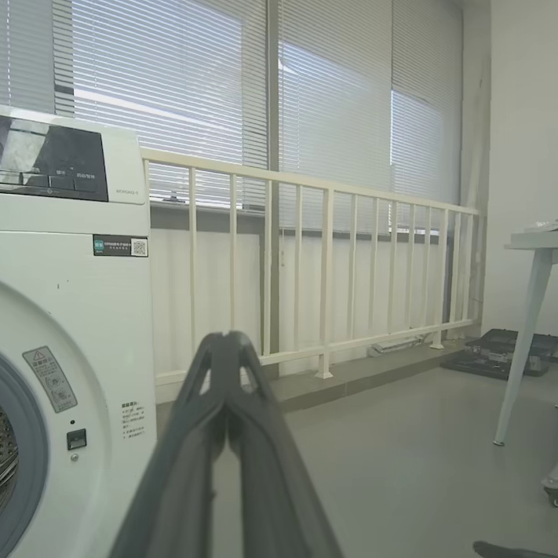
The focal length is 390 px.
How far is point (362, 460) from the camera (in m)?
1.25
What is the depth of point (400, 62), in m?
2.17
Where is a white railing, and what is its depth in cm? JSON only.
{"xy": [454, 230], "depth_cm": 231.6}
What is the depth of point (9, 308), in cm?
39.7
